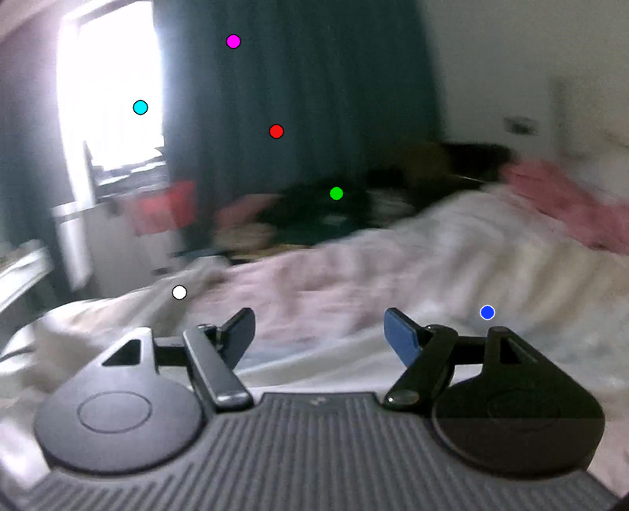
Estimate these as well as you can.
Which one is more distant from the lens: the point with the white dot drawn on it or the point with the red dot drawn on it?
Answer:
point with the red dot drawn on it
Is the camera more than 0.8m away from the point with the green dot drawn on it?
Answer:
yes
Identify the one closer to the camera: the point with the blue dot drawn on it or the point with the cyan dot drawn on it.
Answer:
point with the blue dot drawn on it
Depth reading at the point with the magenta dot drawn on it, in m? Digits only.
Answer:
1.26
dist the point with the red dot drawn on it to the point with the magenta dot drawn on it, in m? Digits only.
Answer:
0.61
